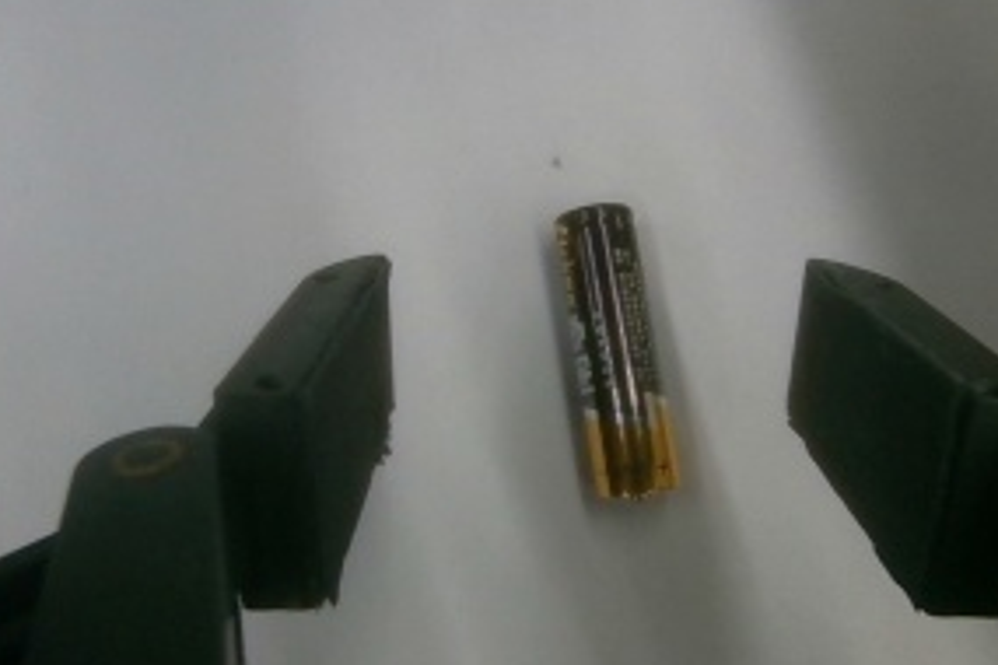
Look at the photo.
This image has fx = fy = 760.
estimated depth of the battery at (614, 351)	5 in
the white desk at (47, 50) distance to camera	6 in
the battery at (614, 351) span	2 in
